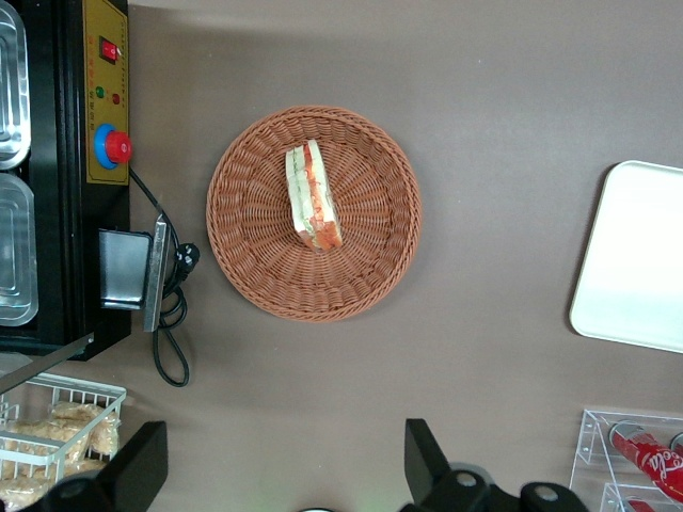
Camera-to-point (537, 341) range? 62.8 cm.
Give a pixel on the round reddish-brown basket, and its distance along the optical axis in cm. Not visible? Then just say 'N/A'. (245, 245), 59.5 cm
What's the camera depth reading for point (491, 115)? 58.1 cm.
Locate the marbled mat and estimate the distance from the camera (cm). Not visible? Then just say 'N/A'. N/A
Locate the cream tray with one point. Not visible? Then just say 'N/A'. (640, 256)
